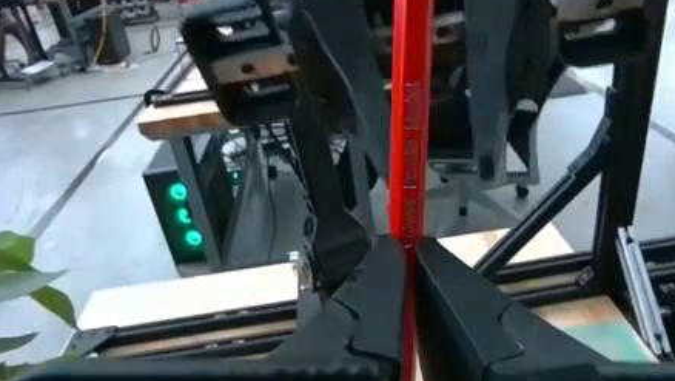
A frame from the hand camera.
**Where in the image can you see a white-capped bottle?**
no white-capped bottle visible

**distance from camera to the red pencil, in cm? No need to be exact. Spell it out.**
ten centimetres

